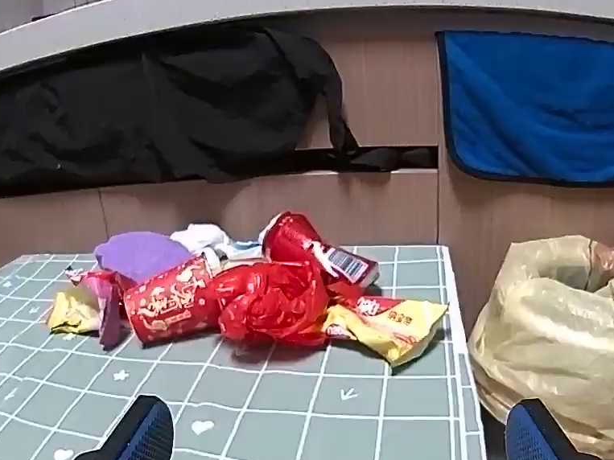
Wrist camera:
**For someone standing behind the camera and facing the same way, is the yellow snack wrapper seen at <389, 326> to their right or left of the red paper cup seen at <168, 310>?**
right

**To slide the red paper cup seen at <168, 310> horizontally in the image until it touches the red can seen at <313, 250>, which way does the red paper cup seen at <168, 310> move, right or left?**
right

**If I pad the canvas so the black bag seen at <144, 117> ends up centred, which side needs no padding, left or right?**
right

